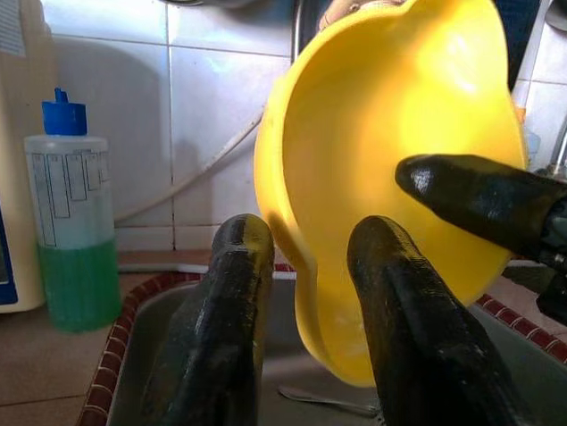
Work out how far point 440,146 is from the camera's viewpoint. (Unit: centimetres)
Approx. 17.1 cm
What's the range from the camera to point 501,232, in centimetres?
Approx. 13.4 cm
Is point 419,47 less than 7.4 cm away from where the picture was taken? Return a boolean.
False
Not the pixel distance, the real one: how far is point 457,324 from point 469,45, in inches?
Approx. 5.7 in
